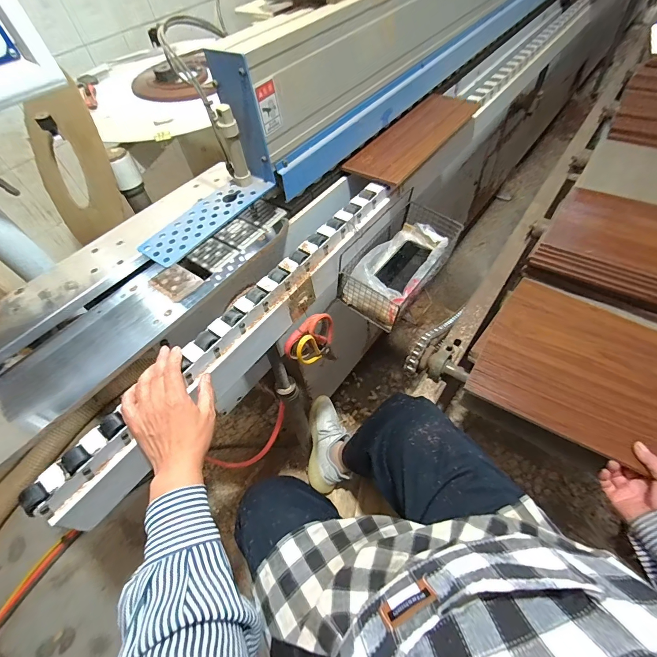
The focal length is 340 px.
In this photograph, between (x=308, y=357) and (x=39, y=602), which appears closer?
(x=308, y=357)

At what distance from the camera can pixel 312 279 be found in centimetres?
59.0

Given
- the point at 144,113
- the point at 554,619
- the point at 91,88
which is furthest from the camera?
the point at 91,88

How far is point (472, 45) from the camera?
0.97 metres

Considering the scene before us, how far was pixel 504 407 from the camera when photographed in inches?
22.34

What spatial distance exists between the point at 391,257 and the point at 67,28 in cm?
204.3

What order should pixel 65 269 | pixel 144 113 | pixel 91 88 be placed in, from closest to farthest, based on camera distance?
pixel 65 269 < pixel 144 113 < pixel 91 88

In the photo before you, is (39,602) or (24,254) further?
(39,602)

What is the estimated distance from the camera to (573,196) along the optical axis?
82.5cm

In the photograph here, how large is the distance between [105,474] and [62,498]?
0.144 ft

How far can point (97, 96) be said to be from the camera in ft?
3.52

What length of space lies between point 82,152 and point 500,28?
1274mm

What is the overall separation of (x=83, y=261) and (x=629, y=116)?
1.64 m

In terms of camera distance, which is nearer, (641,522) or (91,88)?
(641,522)

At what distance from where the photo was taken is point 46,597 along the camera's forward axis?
1077 mm

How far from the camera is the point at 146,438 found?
1.308 feet

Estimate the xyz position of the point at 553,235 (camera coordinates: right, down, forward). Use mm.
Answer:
(479, -198, 729)

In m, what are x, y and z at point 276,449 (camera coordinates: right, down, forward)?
(-0.203, 0.475, 1.344)

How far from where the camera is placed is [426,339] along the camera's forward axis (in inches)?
28.31

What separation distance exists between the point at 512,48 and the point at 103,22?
6.132 feet

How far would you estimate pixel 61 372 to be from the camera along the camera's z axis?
79.2 centimetres

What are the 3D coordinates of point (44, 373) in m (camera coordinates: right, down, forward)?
(-0.630, 0.100, 0.760)

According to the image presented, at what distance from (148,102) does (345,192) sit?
2.504 feet
